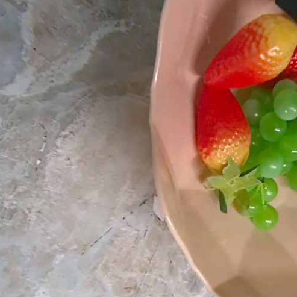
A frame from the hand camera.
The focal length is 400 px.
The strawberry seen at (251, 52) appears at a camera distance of 241 mm.
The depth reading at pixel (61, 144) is 243 mm.
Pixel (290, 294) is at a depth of 258 mm.
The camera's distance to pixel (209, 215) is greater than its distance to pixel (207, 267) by 39 mm.
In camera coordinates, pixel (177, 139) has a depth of 243 mm.
